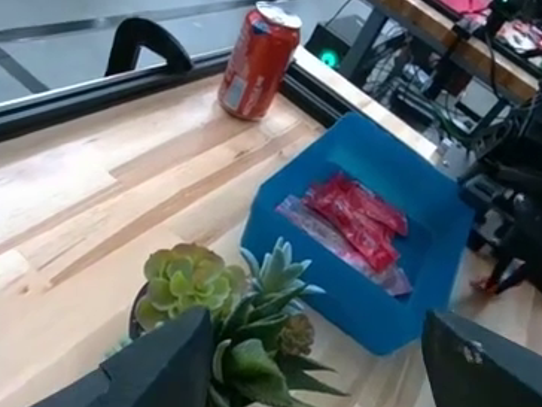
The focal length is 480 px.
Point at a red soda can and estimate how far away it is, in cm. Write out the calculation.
Position in the image: (270, 35)
Edges: (234, 115), (281, 9)
Size in the image = √((281 − 234)² + (115 − 9)²) = 116 px
Physical size ≈ 12.8 cm
Depth = focal length × physical size ÷ size in the image = 480 × 12.8 ÷ 116 = 53.0 cm
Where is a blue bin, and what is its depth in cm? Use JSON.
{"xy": [356, 148], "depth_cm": 58.7}
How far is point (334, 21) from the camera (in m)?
2.068
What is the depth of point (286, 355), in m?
0.270
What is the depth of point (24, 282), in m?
0.332
